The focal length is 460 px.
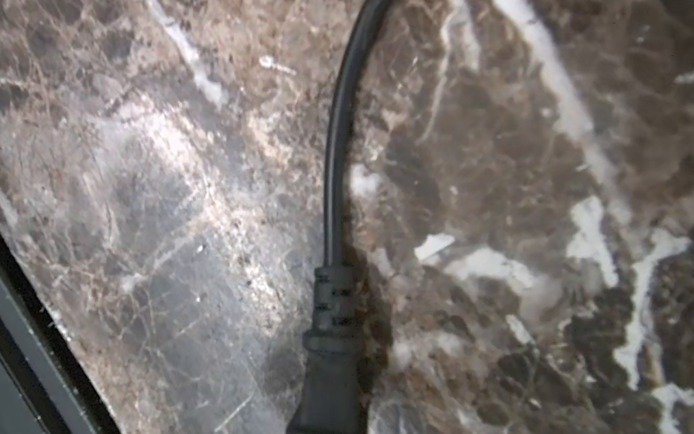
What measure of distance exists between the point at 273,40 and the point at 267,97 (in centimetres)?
1.3

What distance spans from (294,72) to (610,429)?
0.112 metres

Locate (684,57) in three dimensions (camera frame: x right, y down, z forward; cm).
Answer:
(6.8, -3.0, 11.2)

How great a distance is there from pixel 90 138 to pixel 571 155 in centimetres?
12.4

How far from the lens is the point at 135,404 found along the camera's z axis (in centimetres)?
13.2

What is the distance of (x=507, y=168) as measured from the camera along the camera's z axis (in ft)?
0.382

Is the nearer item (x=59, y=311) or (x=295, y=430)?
(x=295, y=430)

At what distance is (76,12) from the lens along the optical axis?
122 millimetres

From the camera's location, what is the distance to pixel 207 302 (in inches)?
4.97

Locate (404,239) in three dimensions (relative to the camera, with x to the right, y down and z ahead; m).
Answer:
(0.013, 0.006, 0.120)

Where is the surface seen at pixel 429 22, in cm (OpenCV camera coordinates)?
(1.7, -4.1, 11.5)

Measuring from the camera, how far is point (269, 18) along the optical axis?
0.387 feet

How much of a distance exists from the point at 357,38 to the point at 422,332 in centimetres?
6.9

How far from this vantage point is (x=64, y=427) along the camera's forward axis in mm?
136

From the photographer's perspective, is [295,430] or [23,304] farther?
[23,304]

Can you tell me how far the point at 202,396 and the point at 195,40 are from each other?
0.307ft

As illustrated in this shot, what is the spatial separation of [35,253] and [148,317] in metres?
0.042

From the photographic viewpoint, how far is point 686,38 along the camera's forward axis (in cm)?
11.2

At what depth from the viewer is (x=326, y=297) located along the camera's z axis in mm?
114

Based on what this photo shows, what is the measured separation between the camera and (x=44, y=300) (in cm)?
13.1
